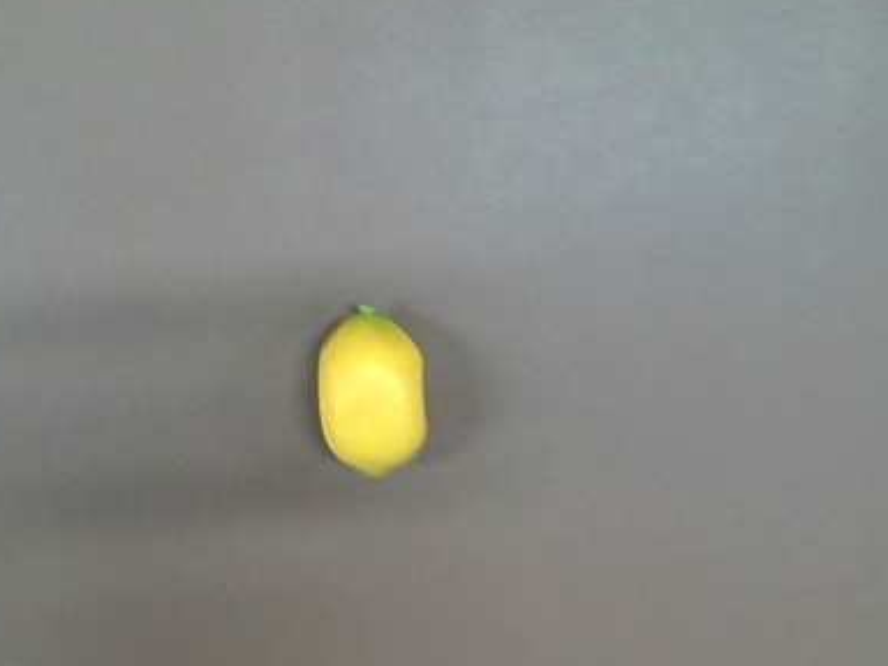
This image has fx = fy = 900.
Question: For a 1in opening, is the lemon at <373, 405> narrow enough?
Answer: No.

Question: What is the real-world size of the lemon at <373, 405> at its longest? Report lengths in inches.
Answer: Roughly 3.6in at its longest.

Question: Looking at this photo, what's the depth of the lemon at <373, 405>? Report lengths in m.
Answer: 0.472m from the camera.

